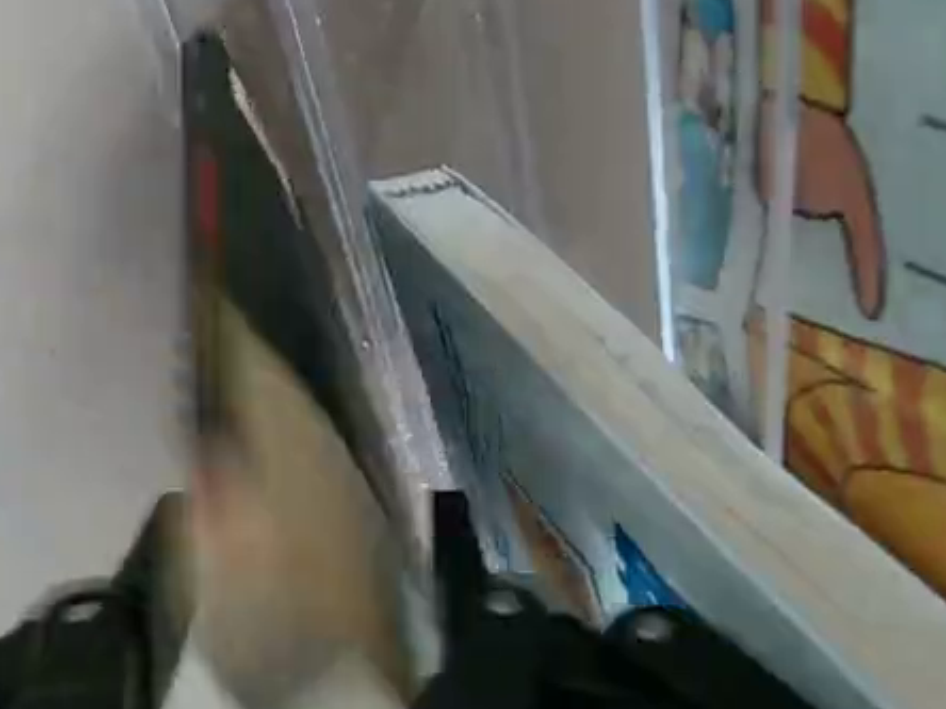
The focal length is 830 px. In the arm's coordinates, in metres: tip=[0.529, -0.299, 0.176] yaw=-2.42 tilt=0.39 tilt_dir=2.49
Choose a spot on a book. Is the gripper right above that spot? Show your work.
Book: at (610, 484)
Going straight down, the gripper lands at: (319, 522)
Error right in the picture ~ 0.045 m
Error up in the picture ~ 0.026 m
Picture right, in the arm's axes = (cos(yaw), sin(yaw)) = (cos(-2.42), sin(-2.42)) = (-0.751, -0.661)
Picture up, in the arm's axes = (-sin(yaw), cos(yaw)) = (0.661, -0.751)
Move = error right * picture right + error up * picture up = 0.045 * (-0.751, -0.661) + 0.026 * (0.661, -0.751) = (-0.017, -0.049) m
Target = tip + move = (0.529, -0.299) + (-0.017, -0.049) = (0.512, -0.348) m
Distance to move = sqrt((-0.017)**2 + (-0.049)**2) = 0.052 m
Lined up (within 0.02 m)? 0.052 >= 0.02, so no
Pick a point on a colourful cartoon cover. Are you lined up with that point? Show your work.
Colourful cartoon cover: at (908, 288)
Going straight down, the gripper lands at: (319, 522)
Error right in the picture ~ 0.065 m
Error up in the picture ~ 0.074 m
Picture right, in the arm's axes = (cos(yaw), sin(yaw)) = (cos(-2.42), sin(-2.42)) = (-0.751, -0.661)
Picture up, in the arm's axes = (-sin(yaw), cos(yaw)) = (0.661, -0.751)
Move = error right * picture right + error up * picture up = 0.065 * (-0.751, -0.661) + 0.074 * (0.661, -0.751) = (0.000, -0.099) m
Target = tip + move = (0.529, -0.299) + (0.000, -0.099) = (0.529, -0.398) m
Distance to move = sqrt(0.000**2 + (-0.099)**2) = 0.099 m
Lined up (within 0.02 m)? 0.099 >= 0.02, so no
